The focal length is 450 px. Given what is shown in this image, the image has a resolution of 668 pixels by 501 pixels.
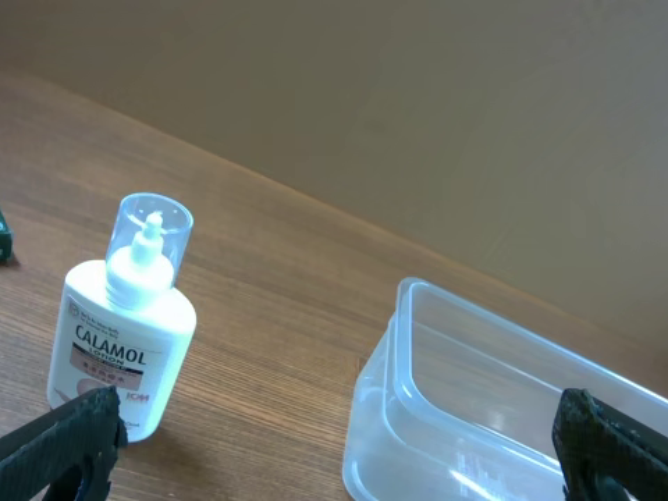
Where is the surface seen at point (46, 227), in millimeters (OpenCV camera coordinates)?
(-225, -18, 354)

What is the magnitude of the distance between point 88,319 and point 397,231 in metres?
0.490

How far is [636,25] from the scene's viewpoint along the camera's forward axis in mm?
496

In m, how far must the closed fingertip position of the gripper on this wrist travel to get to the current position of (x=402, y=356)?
0.158

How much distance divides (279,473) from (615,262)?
1.962 feet

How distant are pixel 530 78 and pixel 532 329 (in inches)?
12.28

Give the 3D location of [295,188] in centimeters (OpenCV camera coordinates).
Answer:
(-5.2, -8.4, 61.8)

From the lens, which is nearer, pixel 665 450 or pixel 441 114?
pixel 665 450

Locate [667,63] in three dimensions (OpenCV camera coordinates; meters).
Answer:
(0.388, -0.218, 0.514)

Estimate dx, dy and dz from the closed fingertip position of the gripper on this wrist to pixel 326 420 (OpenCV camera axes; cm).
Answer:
(-0.6, 8.6, 22.2)

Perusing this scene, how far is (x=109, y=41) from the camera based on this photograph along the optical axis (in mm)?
535

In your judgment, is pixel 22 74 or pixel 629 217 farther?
pixel 629 217

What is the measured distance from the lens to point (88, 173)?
44.0 centimetres

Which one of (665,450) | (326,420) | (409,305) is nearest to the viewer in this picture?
(665,450)

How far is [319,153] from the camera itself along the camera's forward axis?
59.1cm

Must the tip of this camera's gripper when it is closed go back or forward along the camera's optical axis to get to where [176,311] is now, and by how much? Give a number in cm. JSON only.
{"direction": "forward", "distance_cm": 11.3}

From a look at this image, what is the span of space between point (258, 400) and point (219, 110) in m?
0.393

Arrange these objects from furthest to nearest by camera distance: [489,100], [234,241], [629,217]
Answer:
[629,217] → [489,100] → [234,241]

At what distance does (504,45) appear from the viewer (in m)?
0.514

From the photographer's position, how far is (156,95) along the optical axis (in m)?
0.564

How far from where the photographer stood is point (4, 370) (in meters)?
0.249

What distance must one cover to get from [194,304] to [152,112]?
1.087ft

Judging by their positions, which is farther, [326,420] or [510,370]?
[510,370]

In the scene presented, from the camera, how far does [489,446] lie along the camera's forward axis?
0.731ft

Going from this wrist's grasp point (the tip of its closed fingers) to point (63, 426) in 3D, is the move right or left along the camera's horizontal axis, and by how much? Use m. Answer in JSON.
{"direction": "left", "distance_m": 0.047}

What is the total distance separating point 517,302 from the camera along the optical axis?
24.96 inches

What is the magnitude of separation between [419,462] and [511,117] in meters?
0.454
